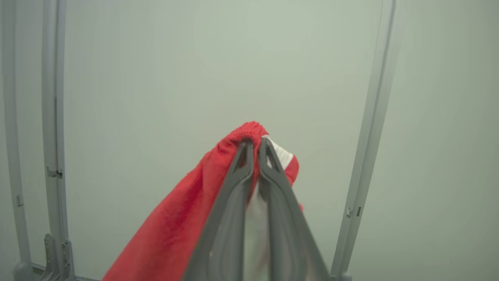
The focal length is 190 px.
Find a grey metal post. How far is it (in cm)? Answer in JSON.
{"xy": [387, 48], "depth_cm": 54.7}
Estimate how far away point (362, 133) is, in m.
0.591
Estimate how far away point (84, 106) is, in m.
0.609
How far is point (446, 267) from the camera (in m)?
0.631
